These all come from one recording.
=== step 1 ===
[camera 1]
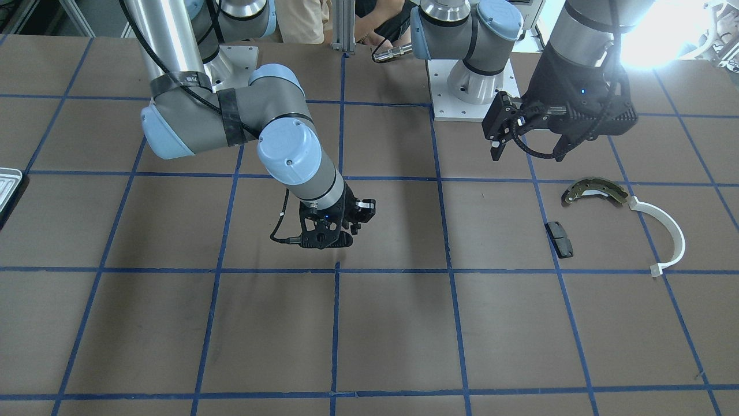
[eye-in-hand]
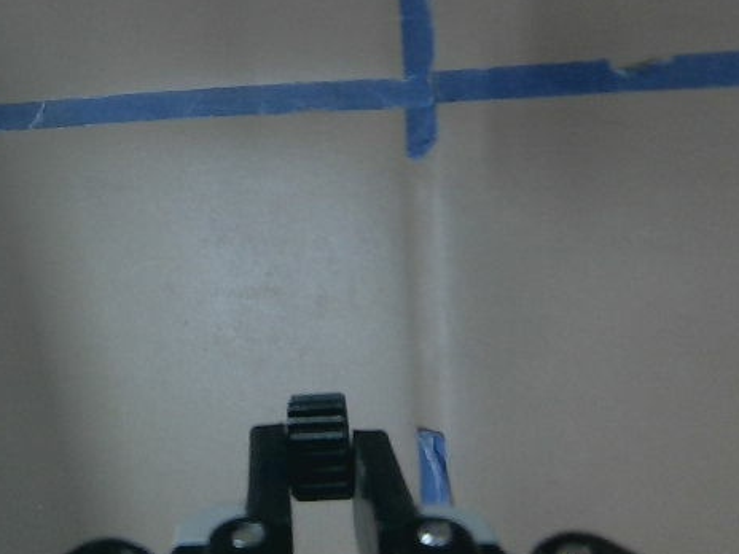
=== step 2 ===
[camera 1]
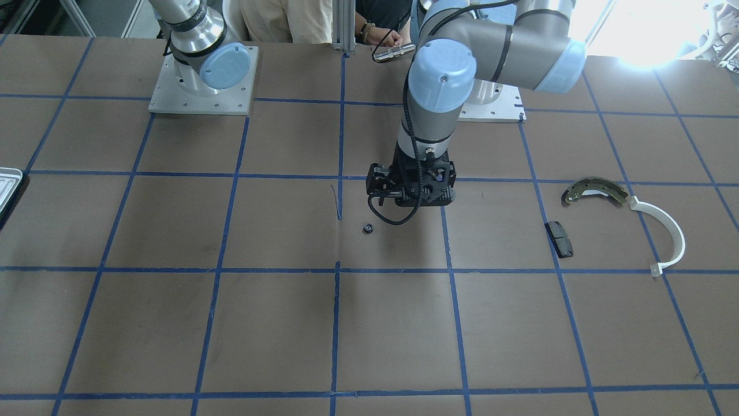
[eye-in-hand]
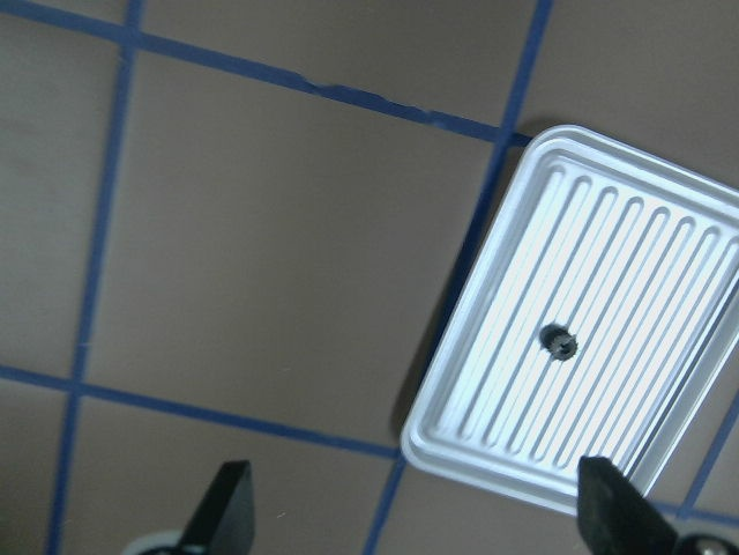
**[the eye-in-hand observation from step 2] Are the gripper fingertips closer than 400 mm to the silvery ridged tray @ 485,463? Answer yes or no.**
Yes

